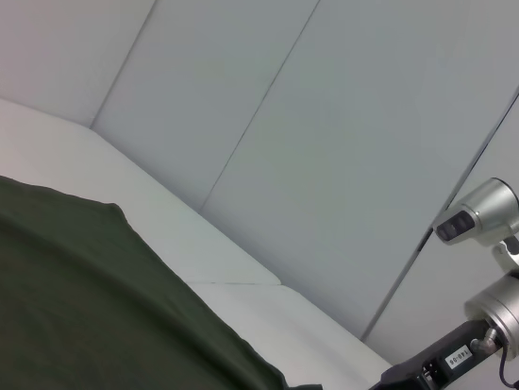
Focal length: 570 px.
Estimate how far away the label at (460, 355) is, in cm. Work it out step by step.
Actual span: about 2.3 cm
Edges: (448, 364), (469, 349)
Span in the image = sqrt((469 - 448)^2 + (364 - 349)^2) = 26 px
Depth = focal length * actual span / span in the image = 570 * 2.3 / 26 = 50.4 cm
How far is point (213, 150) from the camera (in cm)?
108.6
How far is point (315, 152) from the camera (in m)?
0.986
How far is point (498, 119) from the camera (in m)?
0.854
